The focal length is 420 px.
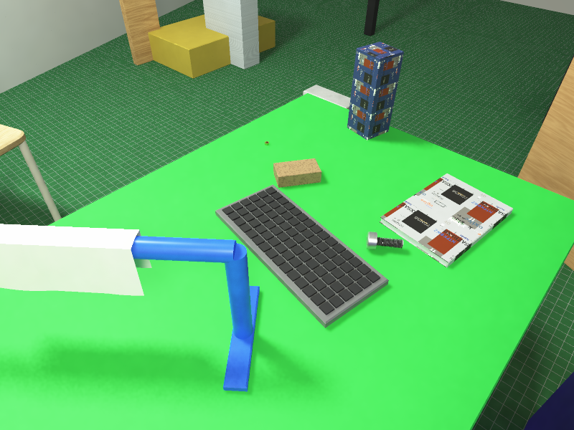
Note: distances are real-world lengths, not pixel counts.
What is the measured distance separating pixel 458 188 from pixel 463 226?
4.36 inches

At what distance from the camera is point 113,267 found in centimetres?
47.7

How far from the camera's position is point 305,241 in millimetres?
703

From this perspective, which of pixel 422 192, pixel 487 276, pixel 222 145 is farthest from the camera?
pixel 222 145

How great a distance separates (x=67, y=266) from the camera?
480mm

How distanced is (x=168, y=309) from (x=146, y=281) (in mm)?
70

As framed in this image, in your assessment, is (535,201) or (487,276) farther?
(535,201)

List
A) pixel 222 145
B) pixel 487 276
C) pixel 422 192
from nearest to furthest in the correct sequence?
pixel 487 276
pixel 422 192
pixel 222 145

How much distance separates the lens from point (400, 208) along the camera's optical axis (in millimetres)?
776

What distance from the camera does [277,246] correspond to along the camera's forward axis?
2.279 feet

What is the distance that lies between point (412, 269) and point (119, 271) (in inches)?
17.44

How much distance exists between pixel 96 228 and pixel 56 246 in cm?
4.4

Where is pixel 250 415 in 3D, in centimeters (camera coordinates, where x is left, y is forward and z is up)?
(4.4, 50.8, -24.1)

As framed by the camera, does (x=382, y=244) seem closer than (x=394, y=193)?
Yes

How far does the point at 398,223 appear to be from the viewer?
0.745m

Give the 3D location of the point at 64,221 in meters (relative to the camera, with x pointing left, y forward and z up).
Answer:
(0.398, 0.757, -0.012)

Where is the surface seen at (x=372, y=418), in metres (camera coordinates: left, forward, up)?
(-0.103, 0.507, -0.244)

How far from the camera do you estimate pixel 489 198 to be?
0.801m

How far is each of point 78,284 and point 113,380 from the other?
0.138m

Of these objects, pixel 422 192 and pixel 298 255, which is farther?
pixel 422 192

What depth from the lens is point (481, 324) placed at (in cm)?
60.7

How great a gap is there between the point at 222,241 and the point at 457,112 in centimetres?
248.3

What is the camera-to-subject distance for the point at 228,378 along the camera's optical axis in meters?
0.530
